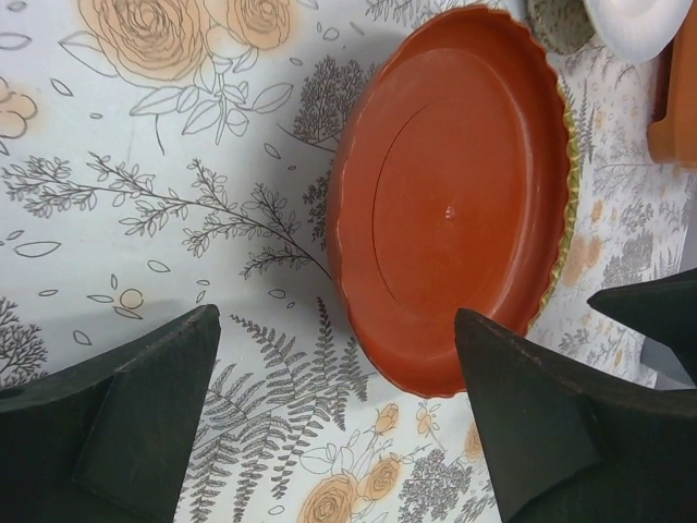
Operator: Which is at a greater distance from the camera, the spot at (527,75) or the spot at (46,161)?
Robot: the spot at (527,75)
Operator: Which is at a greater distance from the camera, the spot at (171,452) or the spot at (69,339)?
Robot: the spot at (69,339)
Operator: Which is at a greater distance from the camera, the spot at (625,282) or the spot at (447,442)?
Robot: the spot at (625,282)
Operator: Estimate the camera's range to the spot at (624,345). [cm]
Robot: approximately 51.3 cm
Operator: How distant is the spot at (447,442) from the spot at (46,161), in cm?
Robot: approximately 27.9 cm
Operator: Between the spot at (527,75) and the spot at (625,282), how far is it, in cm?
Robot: approximately 36.2 cm
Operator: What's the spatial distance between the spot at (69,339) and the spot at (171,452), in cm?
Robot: approximately 5.7 cm
